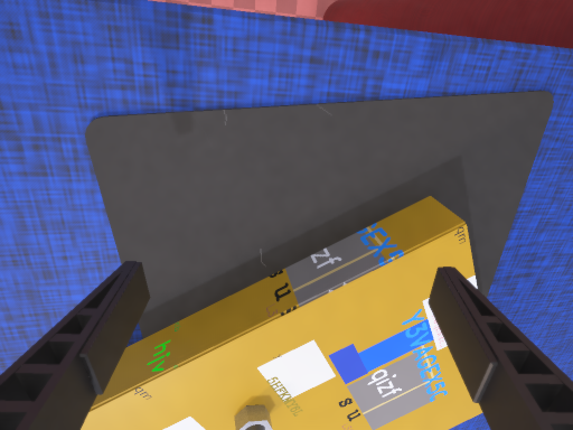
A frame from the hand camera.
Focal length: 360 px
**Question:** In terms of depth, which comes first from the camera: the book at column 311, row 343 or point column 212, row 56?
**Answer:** point column 212, row 56

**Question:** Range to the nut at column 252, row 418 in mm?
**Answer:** 172 millimeters

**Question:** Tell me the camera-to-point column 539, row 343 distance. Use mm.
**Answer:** 267 millimeters

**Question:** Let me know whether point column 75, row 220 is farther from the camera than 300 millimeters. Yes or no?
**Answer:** no

